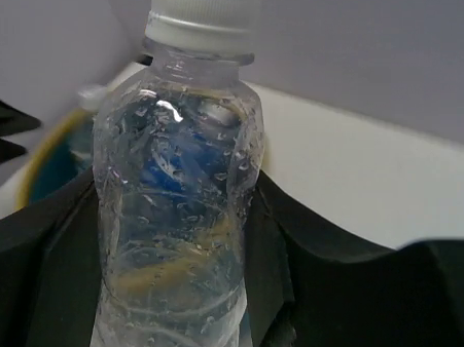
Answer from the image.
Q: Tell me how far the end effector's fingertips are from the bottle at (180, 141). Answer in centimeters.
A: The gap is 3.3 centimeters.
